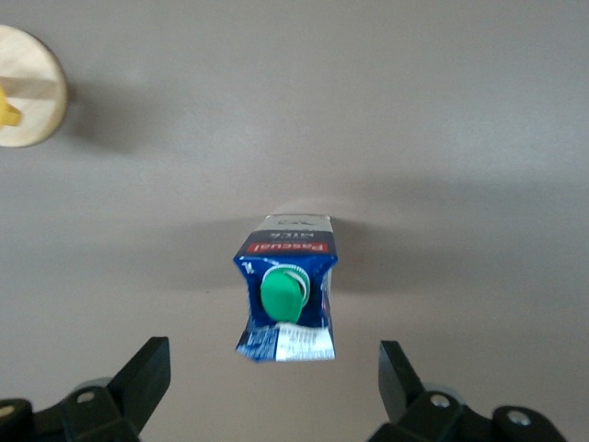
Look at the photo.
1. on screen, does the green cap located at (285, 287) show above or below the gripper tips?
above
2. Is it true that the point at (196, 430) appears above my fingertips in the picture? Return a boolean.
false
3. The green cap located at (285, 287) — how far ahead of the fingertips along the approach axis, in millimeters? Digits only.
64
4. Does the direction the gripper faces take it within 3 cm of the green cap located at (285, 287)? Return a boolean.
true
